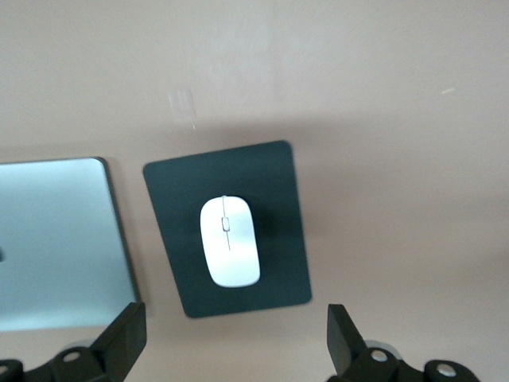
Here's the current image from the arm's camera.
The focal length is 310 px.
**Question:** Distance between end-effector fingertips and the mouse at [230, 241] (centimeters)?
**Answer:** 19.1 centimetres

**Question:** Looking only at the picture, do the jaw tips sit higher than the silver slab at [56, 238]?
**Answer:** no

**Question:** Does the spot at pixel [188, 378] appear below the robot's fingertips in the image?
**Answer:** yes

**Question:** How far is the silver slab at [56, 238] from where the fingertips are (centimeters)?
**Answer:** 28.7 centimetres

